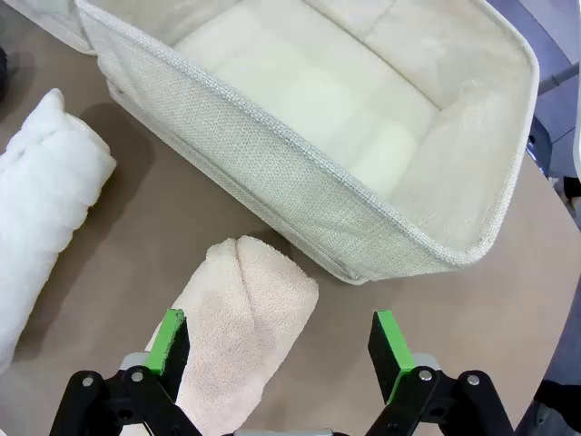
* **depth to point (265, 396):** 231 millimeters
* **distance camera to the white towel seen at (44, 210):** 160 millimeters
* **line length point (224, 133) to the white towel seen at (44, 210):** 122 millimeters
